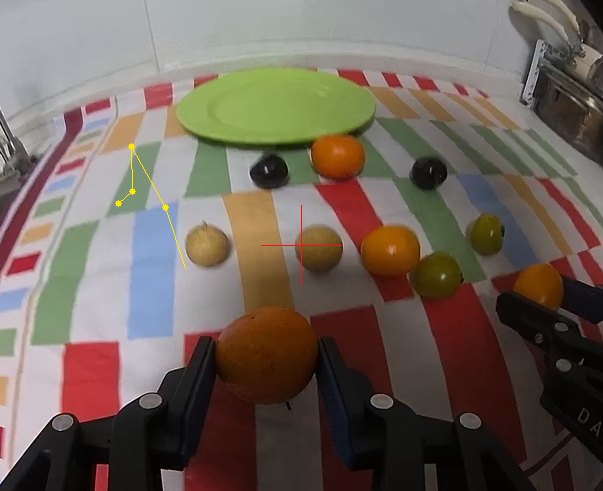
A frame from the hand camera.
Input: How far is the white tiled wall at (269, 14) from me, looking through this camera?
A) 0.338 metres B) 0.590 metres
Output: A
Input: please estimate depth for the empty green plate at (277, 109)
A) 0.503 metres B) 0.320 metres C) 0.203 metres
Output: B
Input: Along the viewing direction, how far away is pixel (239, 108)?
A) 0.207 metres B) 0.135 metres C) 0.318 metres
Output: C
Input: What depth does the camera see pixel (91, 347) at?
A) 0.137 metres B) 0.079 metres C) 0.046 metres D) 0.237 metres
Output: A
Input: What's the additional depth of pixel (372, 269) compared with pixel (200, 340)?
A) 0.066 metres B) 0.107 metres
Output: A
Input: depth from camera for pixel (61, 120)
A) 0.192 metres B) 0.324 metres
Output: B
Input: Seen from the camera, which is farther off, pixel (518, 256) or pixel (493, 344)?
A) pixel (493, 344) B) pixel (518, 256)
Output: B
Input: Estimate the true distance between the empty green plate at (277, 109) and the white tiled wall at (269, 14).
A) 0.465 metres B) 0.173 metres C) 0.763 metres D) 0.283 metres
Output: B
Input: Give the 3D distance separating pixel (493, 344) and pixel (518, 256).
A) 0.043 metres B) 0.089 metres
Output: B
